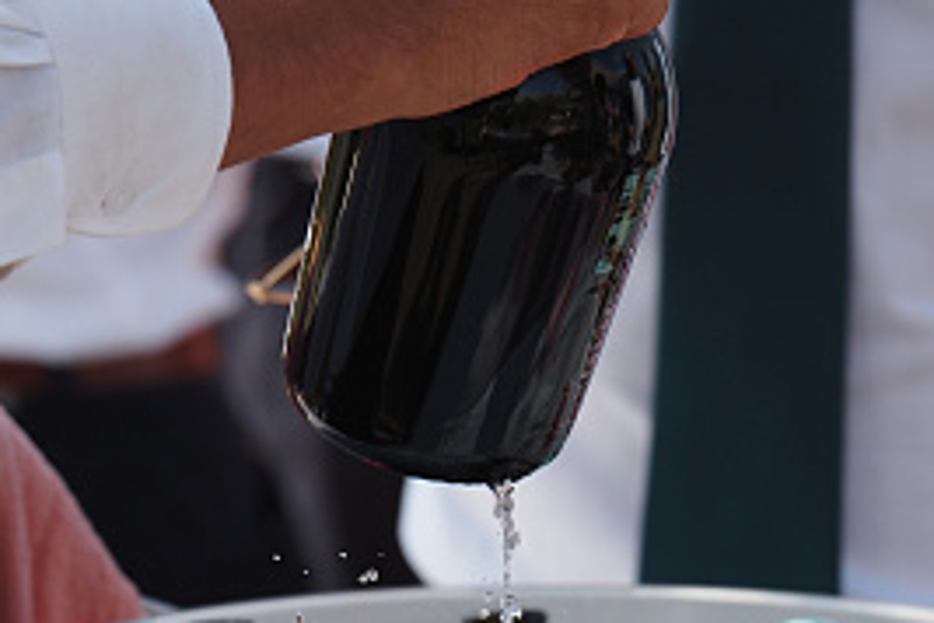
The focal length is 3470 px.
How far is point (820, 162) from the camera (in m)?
1.493
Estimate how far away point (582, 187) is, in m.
1.075
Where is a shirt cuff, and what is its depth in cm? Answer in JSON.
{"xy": [134, 89], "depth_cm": 98.3}
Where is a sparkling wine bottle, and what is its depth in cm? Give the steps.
Location: (477, 267)
Endpoints: (348, 449), (652, 33)
Apparent span = √((652 − 348)² + (449 − 33)²) = 515 px
Physical span ≈ 15.9 cm
Distance = focal length × physical span / apparent span = 3470 × 15.9 / 515 = 107.1 cm
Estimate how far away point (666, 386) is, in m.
1.528
